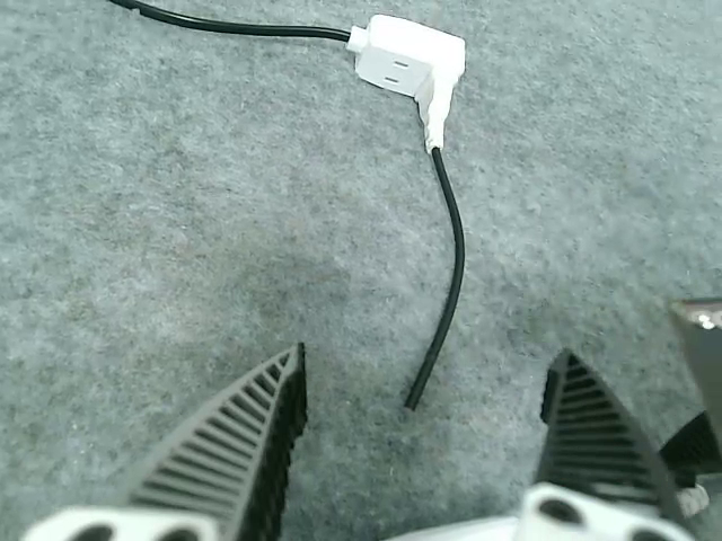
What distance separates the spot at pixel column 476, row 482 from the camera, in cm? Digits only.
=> 17.9
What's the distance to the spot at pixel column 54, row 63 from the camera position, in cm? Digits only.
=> 19.9
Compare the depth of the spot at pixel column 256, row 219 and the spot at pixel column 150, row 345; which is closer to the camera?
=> spot at pixel column 150, row 345
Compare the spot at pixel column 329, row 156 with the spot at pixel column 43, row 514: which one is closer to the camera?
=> spot at pixel column 43, row 514
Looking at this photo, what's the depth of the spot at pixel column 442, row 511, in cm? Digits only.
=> 17.0
